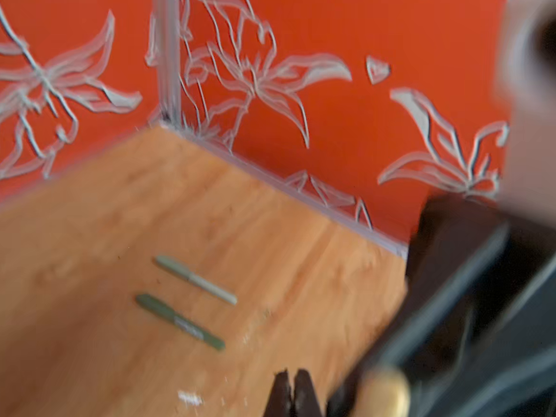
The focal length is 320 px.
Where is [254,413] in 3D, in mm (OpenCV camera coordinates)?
(-27, 229, 389)

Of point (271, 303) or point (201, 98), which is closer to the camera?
point (271, 303)

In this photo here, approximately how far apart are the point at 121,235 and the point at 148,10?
1.420 ft

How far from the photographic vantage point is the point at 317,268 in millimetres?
554

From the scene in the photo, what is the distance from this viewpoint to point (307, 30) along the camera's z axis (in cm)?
56.6

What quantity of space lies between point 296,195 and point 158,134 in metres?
0.34

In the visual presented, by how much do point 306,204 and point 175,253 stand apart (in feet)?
1.03

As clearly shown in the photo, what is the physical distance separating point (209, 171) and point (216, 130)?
0.16m

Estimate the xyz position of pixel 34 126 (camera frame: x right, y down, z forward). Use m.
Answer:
(-0.409, -0.130, 0.551)

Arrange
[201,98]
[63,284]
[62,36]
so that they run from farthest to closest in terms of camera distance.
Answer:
1. [201,98]
2. [62,36]
3. [63,284]

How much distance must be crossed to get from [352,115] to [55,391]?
580 millimetres

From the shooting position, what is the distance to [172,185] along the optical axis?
0.62m

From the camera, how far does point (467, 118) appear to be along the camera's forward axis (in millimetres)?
513

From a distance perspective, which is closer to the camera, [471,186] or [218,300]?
[218,300]

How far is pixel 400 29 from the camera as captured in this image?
0.49 metres

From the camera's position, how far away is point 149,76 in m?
0.73

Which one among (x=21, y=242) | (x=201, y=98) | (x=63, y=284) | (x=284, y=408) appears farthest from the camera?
(x=201, y=98)

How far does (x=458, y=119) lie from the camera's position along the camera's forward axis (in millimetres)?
519

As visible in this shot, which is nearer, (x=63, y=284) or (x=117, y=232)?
(x=63, y=284)

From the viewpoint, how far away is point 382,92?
55.6 centimetres

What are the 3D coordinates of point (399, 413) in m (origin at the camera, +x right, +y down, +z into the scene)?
(0.030, 0.048, 0.080)

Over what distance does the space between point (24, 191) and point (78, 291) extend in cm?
22.6

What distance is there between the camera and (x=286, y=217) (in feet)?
2.05
